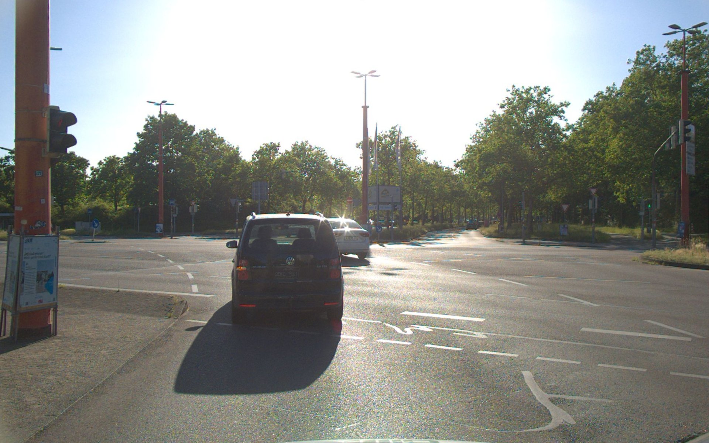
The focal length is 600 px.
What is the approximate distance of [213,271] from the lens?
58.1 ft

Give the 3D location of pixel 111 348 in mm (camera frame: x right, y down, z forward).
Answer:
(-3004, 1501, 7192)

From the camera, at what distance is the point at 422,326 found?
879 centimetres

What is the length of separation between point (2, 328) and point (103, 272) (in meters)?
10.1

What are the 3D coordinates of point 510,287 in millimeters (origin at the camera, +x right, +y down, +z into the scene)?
(3388, 1482, 13446)

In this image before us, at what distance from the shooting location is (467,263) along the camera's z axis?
65.7 ft

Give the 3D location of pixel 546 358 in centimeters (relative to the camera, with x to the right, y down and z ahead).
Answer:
(216, 155, 690)

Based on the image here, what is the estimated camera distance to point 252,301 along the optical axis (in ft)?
26.7

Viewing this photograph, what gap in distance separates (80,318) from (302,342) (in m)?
4.03

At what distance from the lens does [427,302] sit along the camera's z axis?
440 inches

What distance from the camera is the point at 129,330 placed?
832 centimetres

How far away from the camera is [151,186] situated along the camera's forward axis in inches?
2848

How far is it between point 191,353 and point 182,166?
6805cm

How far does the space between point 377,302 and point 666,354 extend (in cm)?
538

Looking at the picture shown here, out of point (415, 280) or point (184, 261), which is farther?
point (184, 261)

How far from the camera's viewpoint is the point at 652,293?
12479 mm

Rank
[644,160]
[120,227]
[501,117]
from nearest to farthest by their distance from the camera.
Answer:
[644,160] < [501,117] < [120,227]

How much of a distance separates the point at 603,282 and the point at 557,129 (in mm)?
43876

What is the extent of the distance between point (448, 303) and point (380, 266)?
8.11 metres

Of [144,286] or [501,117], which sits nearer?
[144,286]

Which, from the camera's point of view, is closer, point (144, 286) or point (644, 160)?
point (144, 286)

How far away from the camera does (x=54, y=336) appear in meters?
7.71

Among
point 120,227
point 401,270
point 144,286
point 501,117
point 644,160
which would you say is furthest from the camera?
point 120,227
